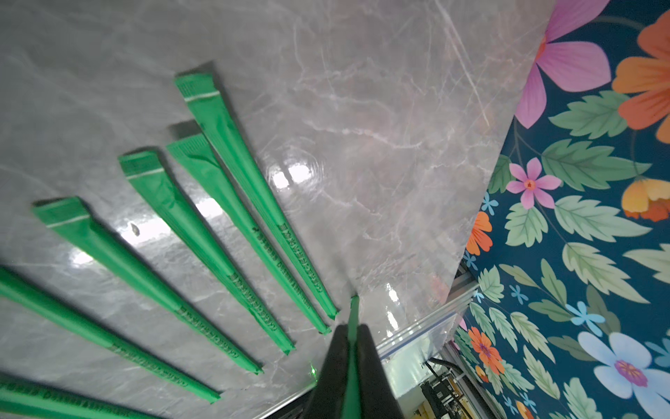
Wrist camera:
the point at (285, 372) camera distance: 287 mm.
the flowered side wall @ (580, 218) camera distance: 239 mm.
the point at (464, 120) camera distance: 167 mm.
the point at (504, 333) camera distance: 404 mm.
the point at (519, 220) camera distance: 303 mm.
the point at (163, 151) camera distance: 98 mm.
